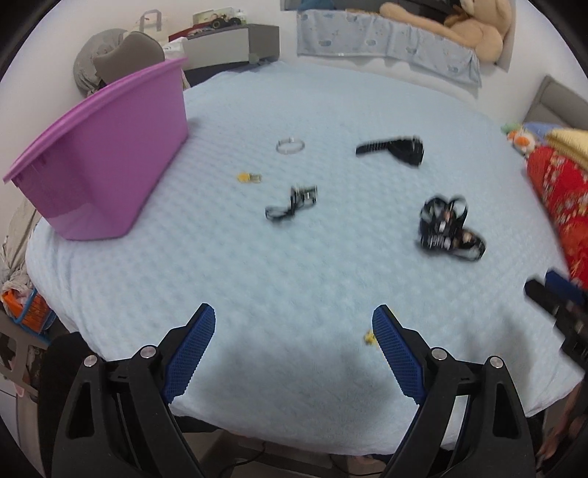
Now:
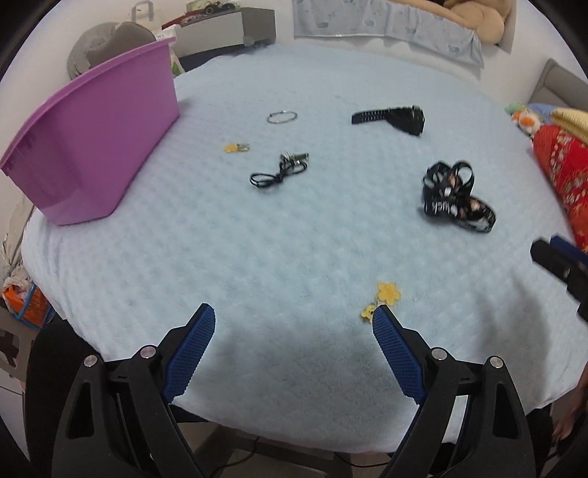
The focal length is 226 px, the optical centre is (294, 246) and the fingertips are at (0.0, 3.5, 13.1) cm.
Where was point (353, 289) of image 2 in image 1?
[357, 315]
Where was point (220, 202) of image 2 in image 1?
[237, 232]
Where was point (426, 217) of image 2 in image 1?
[422, 249]
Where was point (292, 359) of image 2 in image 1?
[307, 375]
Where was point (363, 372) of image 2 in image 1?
[367, 385]
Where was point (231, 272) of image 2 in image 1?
[250, 300]
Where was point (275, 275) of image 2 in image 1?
[290, 303]
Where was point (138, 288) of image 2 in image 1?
[161, 313]
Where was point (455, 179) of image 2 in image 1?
[450, 213]
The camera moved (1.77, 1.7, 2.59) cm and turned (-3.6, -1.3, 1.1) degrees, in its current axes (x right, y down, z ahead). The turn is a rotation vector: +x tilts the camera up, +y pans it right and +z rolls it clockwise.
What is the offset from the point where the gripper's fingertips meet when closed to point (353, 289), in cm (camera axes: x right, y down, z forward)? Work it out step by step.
Match in image 1: (357, 315)
Lens distortion: too large to triangulate
Depth by eye ≈ 17.4 cm
Right of the camera ≈ 4.7 cm
Down from the camera ≈ 3.5 cm
From the fingertips = (right, down, depth) - fingertips = (4.7, 3.5, 17.4) - (0.0, 3.5, 13.1) = (4.7, 0.0, 4.3) cm
Between the fingers? no
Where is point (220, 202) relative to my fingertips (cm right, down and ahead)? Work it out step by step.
Match in image 1: (237, 232)
Lens distortion: too large to triangulate
Depth by eye ≈ 22.8 cm
Right of the camera ≈ -7.9 cm
Down from the camera ≈ -4.7 cm
From the fingertips = (right, down, depth) - fingertips = (-7.9, -4.7, 22.8) - (0.0, 3.5, 13.1) = (-7.9, -8.2, 9.7) cm
Between the fingers? no
